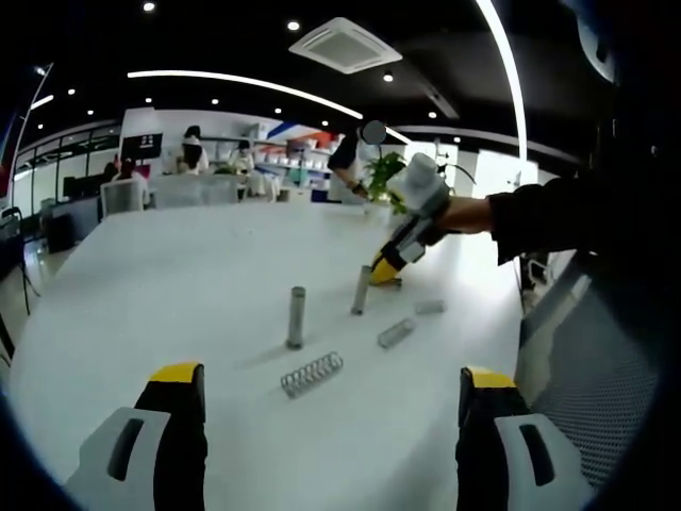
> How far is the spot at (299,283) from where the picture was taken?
32.1 centimetres
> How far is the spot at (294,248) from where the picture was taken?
47.1 centimetres
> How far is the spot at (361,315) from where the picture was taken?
26.4 centimetres
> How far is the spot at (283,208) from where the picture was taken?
103.5 centimetres
